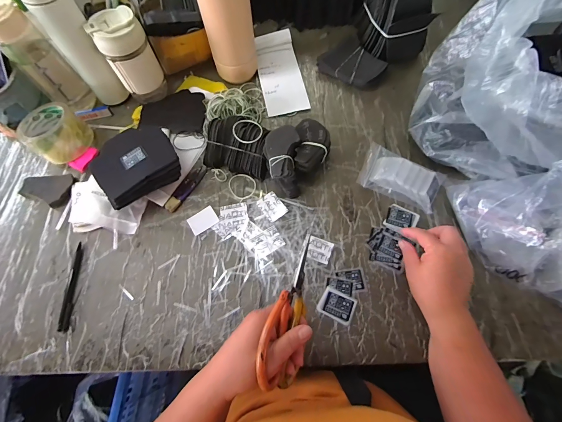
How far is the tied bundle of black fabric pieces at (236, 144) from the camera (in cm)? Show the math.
Endpoints: (203, 159), (266, 159)
Physical span ≈ 11.6 cm
Span in pixels = 266 - 203 = 63 px
Focal length ≈ 280 px
Distance from the camera = focal length · physical span / span in pixels = 280 · 11.6 / 63 = 51.6 cm
